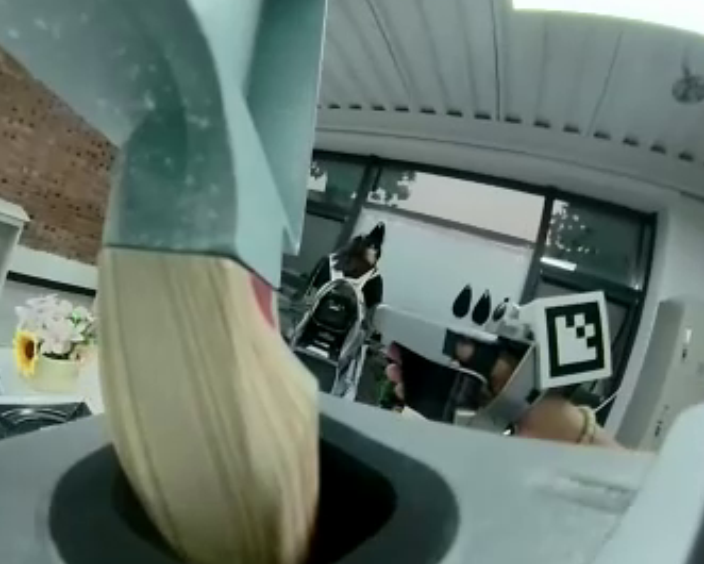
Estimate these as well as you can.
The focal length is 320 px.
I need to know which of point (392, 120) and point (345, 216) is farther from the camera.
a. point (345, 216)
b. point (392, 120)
a.

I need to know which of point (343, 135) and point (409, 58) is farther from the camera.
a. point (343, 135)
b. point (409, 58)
a.

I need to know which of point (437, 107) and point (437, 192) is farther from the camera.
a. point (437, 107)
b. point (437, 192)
b.

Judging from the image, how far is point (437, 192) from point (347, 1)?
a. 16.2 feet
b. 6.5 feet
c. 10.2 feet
b.

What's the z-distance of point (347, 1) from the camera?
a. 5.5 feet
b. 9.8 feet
a.

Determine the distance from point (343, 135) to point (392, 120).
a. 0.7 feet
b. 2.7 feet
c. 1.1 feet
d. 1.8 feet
d.

